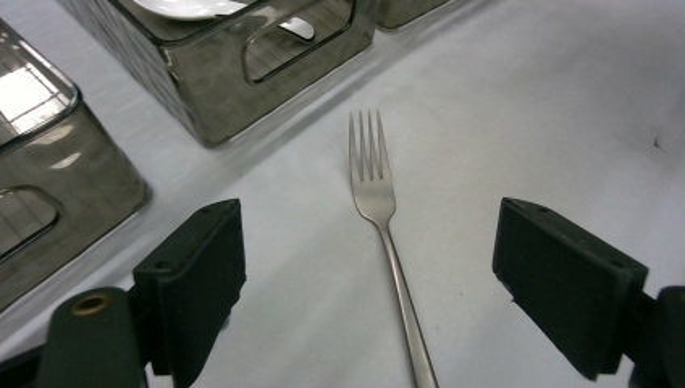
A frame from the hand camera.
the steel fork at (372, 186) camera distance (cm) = 21
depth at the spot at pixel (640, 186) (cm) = 22
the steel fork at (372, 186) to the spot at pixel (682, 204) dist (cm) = 19
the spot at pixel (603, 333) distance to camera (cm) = 7
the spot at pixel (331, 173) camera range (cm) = 21
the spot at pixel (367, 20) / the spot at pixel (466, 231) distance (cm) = 15
